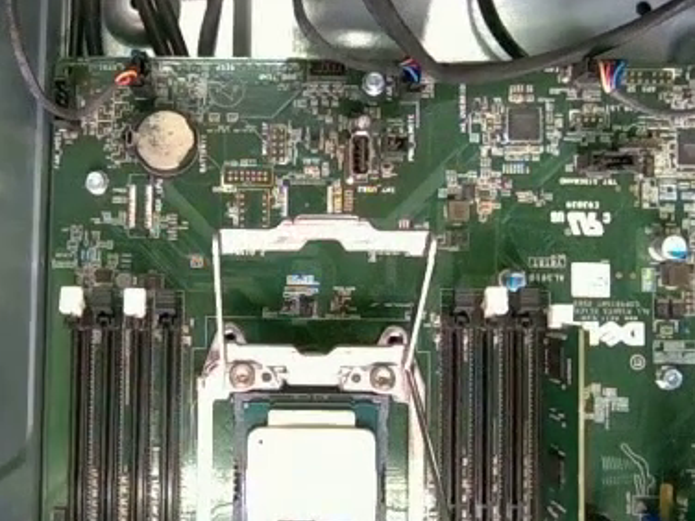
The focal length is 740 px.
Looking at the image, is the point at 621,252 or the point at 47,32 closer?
the point at 47,32

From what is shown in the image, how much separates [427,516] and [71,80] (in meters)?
0.191

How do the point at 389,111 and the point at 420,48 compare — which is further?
the point at 389,111

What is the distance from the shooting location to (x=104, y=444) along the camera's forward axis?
0.782 ft

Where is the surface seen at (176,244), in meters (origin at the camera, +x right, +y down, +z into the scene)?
(-0.058, -0.005, 0.245)

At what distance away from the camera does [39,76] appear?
23.3cm

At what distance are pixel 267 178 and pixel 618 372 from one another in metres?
0.136

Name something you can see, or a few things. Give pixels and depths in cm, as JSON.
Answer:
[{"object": "green motherboard", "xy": [540, 187], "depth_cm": 25.9}, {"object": "cpu cover", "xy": [309, 375], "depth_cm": 24.3}]

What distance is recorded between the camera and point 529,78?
0.260 m

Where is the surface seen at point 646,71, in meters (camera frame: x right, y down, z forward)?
(0.102, -0.066, 0.264)

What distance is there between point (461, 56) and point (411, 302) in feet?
0.303

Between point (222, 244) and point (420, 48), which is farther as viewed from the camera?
point (222, 244)

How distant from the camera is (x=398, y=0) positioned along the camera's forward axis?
269 mm

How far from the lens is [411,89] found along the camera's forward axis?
0.242 metres

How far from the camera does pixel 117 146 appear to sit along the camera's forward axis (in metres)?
0.244

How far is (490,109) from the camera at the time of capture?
258 millimetres

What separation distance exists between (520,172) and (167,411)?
144 mm

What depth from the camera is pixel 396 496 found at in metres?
0.249
